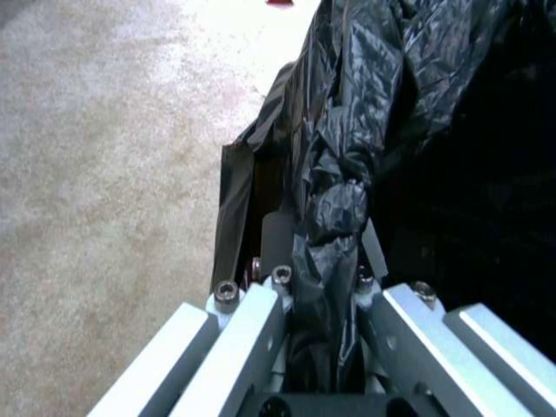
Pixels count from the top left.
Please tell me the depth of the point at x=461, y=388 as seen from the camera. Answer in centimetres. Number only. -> 5.9
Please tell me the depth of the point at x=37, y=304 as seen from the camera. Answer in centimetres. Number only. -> 38.6
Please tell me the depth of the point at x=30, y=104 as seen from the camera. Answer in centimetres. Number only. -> 54.0
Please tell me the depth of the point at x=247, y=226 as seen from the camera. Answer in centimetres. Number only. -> 13.5
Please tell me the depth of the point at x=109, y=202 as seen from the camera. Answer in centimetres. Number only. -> 47.9
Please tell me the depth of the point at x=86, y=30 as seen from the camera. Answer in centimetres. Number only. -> 67.8
